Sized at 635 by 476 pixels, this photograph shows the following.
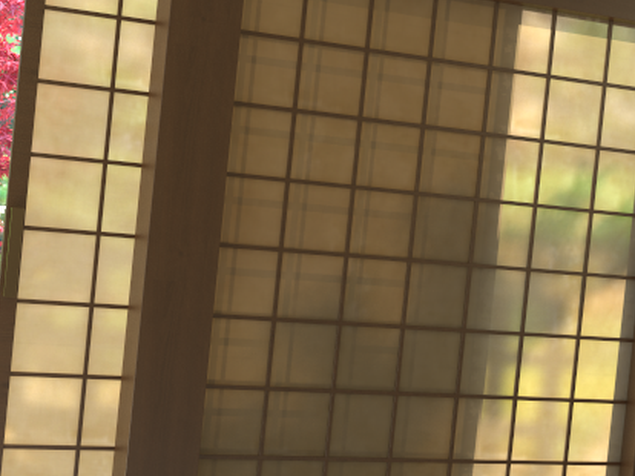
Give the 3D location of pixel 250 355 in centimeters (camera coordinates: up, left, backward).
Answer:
(-42, 24, -486)

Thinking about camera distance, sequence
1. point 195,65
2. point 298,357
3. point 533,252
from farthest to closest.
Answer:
point 533,252, point 298,357, point 195,65

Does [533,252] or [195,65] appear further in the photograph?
[533,252]

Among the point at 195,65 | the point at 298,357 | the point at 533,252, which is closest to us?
the point at 195,65

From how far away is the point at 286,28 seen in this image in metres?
4.82

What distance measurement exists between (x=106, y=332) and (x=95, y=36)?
103 cm

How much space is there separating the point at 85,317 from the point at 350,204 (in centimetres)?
103

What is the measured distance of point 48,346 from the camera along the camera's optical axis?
4712 mm

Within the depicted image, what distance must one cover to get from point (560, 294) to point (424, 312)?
593 millimetres

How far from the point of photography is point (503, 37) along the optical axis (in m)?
5.14

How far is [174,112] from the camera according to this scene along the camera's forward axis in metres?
4.60

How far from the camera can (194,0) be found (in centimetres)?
460

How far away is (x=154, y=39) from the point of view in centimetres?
475

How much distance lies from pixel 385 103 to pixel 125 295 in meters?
1.17

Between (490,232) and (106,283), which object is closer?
(106,283)

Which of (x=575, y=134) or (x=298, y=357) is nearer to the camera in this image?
(x=298, y=357)

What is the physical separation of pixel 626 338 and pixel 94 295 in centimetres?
213

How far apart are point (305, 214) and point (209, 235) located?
1.33 ft

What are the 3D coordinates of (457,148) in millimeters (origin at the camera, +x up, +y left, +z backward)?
(338, -528, -5103)

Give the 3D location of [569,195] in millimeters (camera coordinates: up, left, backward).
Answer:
(165, -987, -5289)

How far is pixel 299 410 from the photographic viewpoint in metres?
4.94

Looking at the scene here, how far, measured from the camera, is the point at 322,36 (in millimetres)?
4877

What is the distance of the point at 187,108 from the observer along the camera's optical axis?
4.62 metres
